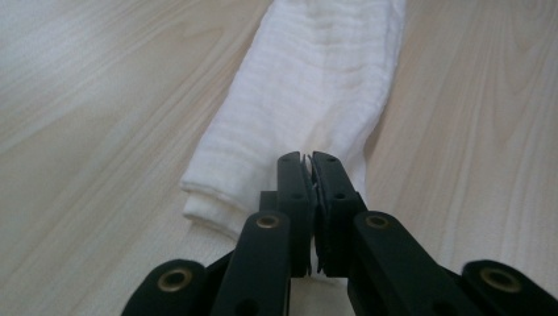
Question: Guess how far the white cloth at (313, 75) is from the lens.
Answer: The white cloth at (313, 75) sits 6.1 in from the camera.

